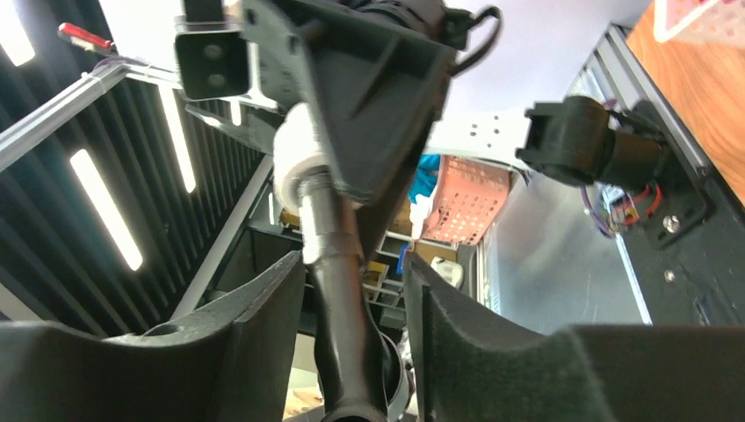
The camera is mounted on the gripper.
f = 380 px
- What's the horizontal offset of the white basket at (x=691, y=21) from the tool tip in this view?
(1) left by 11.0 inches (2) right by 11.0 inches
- (2) right by 11.0 inches
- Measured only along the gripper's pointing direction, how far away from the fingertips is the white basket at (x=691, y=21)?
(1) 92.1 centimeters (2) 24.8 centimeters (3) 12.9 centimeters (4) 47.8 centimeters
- (2) 24.8 centimeters
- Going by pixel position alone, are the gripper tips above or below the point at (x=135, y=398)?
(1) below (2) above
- (2) above
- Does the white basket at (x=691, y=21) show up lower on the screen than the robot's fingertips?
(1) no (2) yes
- (1) no
